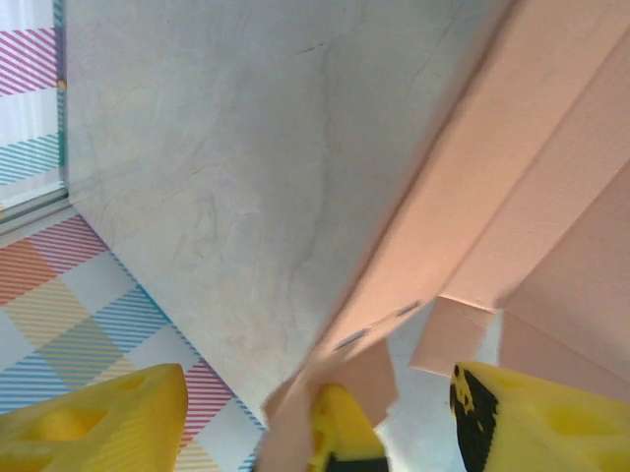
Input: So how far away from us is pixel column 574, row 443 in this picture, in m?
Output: about 0.058m
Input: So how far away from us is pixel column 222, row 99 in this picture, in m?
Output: about 0.318m
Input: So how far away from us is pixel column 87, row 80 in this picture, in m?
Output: about 0.429m
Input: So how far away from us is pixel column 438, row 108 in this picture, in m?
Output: about 0.219m
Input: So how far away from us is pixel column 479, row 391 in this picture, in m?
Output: about 0.077m
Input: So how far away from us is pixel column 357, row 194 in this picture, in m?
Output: about 0.282m
